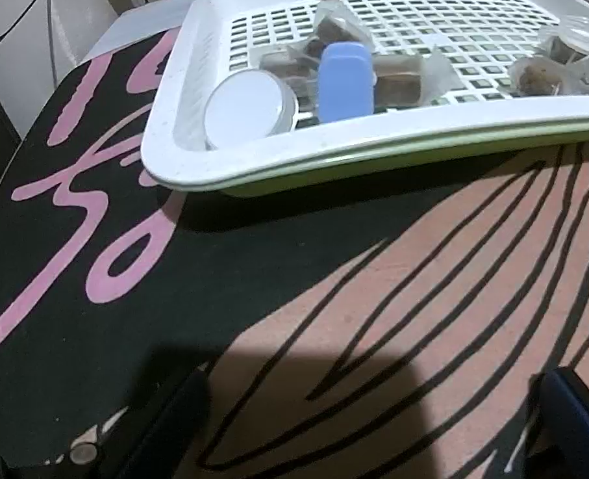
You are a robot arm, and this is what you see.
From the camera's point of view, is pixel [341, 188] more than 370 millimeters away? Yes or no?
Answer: No.
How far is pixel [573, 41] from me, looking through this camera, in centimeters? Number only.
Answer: 16.7
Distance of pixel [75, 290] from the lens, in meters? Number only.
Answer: 0.151
